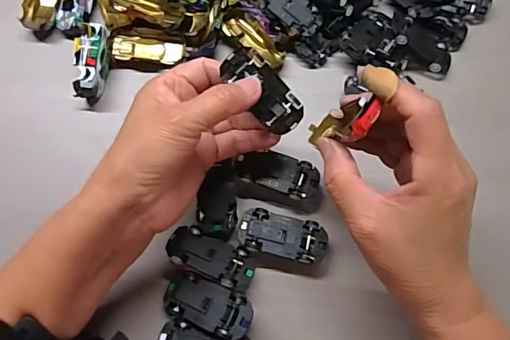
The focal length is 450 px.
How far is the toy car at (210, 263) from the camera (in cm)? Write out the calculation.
Edges: (167, 240), (253, 277)
Actual size ≈ 6.8 cm
Size in the image = √((253 − 167)² + (277 − 240)²) = 94 px
Distance from the camera = focal length × actual size ÷ size in the image = 450 × 6.8 ÷ 94 = 32.6 cm
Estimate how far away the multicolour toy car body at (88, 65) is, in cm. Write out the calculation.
Edges: (92, 23), (91, 107)
Actual size ≈ 7.1 cm
Size in the image = √((92 − 91)² + (107 − 23)²) = 84 px
Distance from the camera = focal length × actual size ÷ size in the image = 450 × 7.1 ÷ 84 = 38.0 cm
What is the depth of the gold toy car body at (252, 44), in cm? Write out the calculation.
Edges: (222, 18), (284, 60)
Actual size ≈ 6.6 cm
Size in the image = √((284 − 222)² + (60 − 18)²) = 75 px
Distance from the camera = focal length × actual size ÷ size in the image = 450 × 6.6 ÷ 75 = 39.6 cm
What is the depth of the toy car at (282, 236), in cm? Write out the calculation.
Edges: (238, 225), (328, 247)
Actual size ≈ 6.9 cm
Size in the image = √((328 − 238)² + (247 − 225)²) = 93 px
Distance from the camera = focal length × actual size ÷ size in the image = 450 × 6.9 ÷ 93 = 33.4 cm
